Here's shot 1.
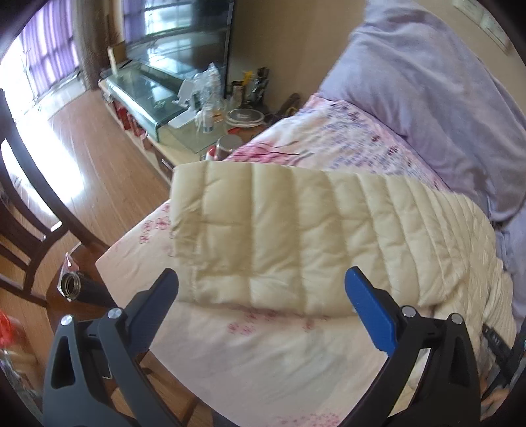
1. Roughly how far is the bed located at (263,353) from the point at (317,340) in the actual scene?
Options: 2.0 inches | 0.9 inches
2.0 inches
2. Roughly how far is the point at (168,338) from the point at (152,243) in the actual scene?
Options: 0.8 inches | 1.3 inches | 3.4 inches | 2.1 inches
3.4 inches
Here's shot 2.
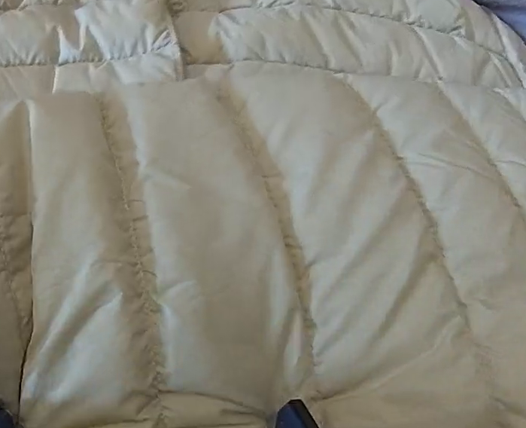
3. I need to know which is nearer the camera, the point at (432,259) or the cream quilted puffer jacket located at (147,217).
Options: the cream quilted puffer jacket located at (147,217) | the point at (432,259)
the cream quilted puffer jacket located at (147,217)
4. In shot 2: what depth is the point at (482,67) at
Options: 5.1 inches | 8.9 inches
8.9 inches
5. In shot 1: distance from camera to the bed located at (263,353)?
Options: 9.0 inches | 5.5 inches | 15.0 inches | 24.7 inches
5.5 inches
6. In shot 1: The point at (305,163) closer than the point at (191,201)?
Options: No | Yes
No
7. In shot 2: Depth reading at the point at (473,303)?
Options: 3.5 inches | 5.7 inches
5.7 inches
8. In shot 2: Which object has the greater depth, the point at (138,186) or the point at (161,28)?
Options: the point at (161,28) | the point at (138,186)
the point at (161,28)
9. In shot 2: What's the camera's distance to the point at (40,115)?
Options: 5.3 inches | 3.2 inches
5.3 inches
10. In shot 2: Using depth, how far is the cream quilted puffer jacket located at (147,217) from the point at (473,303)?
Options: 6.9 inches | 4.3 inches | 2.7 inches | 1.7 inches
4.3 inches
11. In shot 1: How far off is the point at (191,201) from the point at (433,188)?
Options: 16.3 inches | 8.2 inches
16.3 inches
